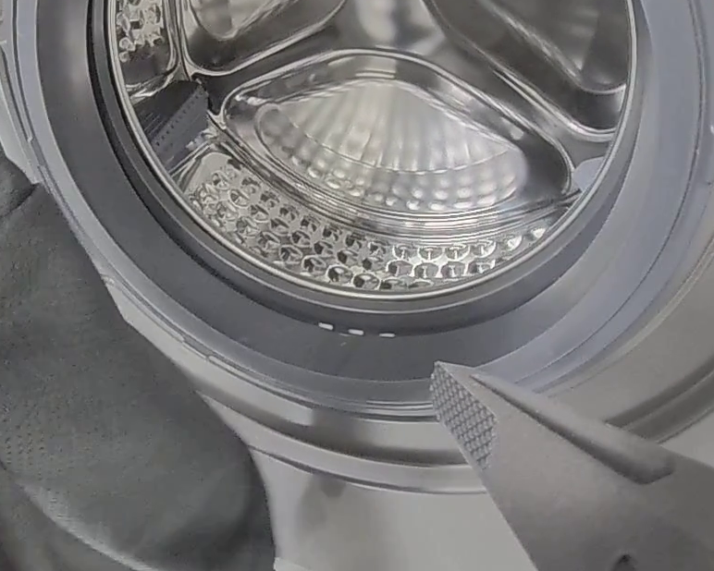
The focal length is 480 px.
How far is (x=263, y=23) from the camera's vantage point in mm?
446

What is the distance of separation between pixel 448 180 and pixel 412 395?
293 mm

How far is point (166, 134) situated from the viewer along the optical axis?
0.43m

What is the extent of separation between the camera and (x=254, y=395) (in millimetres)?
330

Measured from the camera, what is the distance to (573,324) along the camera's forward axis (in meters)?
0.21

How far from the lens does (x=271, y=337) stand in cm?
31.3

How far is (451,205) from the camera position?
19.94 inches

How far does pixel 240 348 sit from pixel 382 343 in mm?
86

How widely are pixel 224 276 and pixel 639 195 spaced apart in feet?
0.85

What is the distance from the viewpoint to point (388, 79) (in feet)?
1.49

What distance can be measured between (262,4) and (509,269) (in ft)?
1.18

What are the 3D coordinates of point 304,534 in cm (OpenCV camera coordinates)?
(-3.5, 22.5, 43.4)

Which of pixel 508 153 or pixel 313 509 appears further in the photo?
pixel 508 153

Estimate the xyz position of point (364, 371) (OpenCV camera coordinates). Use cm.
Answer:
(0.5, 4.9, 28.6)

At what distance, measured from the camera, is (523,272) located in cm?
28.2

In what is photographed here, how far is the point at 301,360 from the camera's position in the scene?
29.9 centimetres

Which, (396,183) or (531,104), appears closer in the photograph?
(531,104)

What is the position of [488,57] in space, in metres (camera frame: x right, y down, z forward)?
(0.131, -0.198, 0.417)

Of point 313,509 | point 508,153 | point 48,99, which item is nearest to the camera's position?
point 48,99

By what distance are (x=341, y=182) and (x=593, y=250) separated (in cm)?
33.4

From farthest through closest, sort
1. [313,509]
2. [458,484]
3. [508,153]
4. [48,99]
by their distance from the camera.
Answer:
[508,153], [313,509], [458,484], [48,99]

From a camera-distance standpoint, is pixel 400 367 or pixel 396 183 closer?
pixel 400 367

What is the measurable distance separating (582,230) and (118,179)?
0.915 feet
